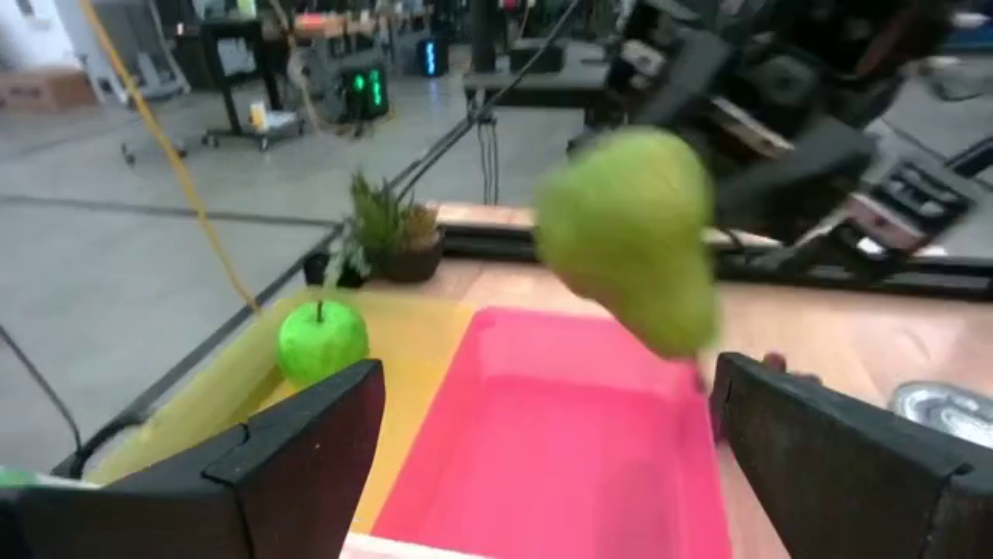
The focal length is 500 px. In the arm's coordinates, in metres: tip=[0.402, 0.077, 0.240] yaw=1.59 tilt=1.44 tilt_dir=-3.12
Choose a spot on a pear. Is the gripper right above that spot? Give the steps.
Pear: pixel (635, 238)
Going straight down, the gripper lands: below the picture
Error right in the picture: about 0.024 m
Error up in the picture: about 0.027 m
Picture right, in the arm's axes = (cos(yaw), sin(yaw)) = (cos(1.59), sin(1.59)) = (-0.019, 1.000)
Picture up, in the arm's axes = (-sin(yaw), cos(yaw)) = (-1.000, -0.019)
Move = error right * picture right + error up * picture up = 0.024 * (-0.019, 1.000) + 0.027 * (-1.000, -0.019) = (-0.027, 0.023) m
New position = tip + move = (0.402, 0.077) + (-0.027, 0.023) = (0.375, 0.100) m
Distance to move = sqrt((-0.027)^2 + 0.023^2) = 0.035 m
Lined up (within 0.02 m)? 0.035 >= 0.02, so no
